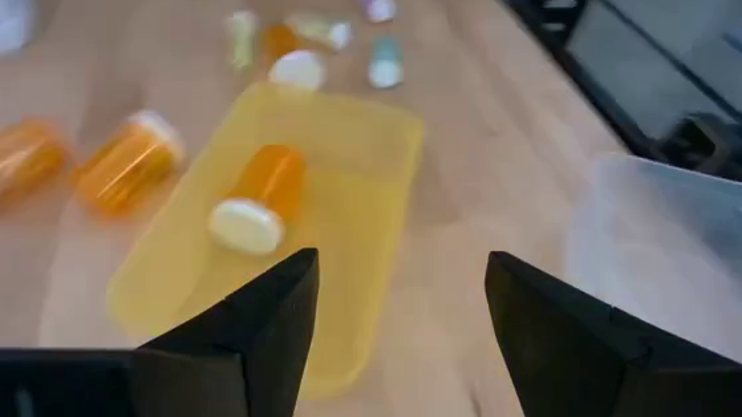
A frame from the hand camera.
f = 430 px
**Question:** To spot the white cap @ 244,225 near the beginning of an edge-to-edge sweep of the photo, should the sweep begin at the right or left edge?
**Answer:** left

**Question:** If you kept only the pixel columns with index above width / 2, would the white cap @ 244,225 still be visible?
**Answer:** no

